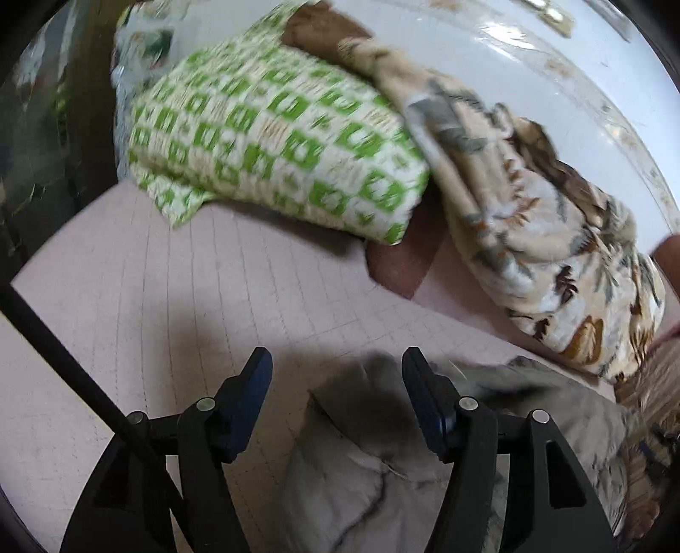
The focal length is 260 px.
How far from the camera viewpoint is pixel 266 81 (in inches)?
9.58

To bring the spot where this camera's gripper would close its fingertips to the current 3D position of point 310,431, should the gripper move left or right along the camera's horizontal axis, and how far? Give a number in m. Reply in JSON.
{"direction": "left", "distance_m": 0.027}

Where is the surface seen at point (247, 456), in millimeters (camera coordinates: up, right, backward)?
(-157, -82, -190)

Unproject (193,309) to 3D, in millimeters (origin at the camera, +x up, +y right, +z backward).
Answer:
(-30, -169, -270)

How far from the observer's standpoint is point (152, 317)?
24.5 centimetres

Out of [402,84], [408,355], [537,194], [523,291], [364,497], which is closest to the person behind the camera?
[408,355]

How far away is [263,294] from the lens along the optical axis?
1.023 ft

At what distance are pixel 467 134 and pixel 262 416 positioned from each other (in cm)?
37.7

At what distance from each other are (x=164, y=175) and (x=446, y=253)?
47.4 cm

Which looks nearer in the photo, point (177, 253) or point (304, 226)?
point (177, 253)

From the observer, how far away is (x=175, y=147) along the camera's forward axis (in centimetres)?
27.7

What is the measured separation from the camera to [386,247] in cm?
40.4

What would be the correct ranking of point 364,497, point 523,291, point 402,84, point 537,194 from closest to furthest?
1. point 364,497
2. point 402,84
3. point 523,291
4. point 537,194

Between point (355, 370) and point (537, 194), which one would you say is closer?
point (355, 370)

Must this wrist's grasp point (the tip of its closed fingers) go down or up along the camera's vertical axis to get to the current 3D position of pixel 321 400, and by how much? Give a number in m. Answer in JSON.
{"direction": "down", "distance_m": 0.084}

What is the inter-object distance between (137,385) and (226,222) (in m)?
0.263

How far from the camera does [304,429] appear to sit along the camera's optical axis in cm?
22.5

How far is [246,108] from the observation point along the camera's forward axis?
244mm

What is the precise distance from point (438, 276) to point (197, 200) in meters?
0.390

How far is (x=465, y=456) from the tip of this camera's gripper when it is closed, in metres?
0.087

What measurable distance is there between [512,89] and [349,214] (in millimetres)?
523

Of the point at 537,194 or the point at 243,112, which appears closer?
the point at 243,112

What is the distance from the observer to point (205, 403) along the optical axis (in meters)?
0.071

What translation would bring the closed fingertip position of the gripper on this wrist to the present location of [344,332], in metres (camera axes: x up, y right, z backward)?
(-0.027, 0.008, -0.190)

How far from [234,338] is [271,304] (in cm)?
6.3

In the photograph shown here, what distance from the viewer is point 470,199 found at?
266 millimetres

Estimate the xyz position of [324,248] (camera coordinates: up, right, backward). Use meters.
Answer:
(0.053, -0.021, -0.397)
